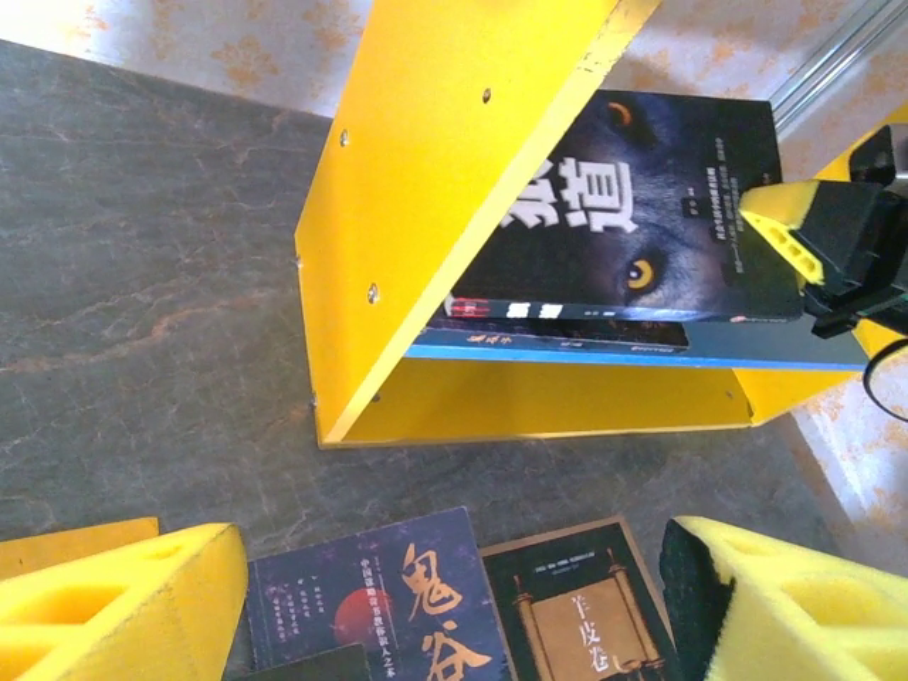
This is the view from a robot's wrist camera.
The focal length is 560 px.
Input: Would a right-to-left scan of this photo reach the wolf book near (626,227) before the blue book near (399,589)?
Output: yes
Input: If the wolf book near (626,227) slides right in the image, does the sideways gap between it and the blue book near (399,589) get smaller?
Output: no
Input: Reading the picture downward from its upper edge, which comes last, the blue book near (399,589) or the wolf book near (626,227)?
Output: the blue book
